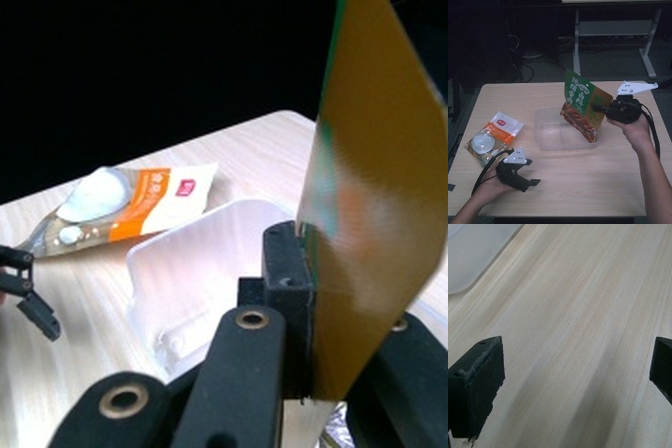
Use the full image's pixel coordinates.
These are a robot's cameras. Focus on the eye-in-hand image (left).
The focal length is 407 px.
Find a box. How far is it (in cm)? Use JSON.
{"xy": [189, 271], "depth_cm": 34.4}
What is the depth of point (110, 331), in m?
0.358
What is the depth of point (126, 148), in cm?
89.6
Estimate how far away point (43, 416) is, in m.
0.300
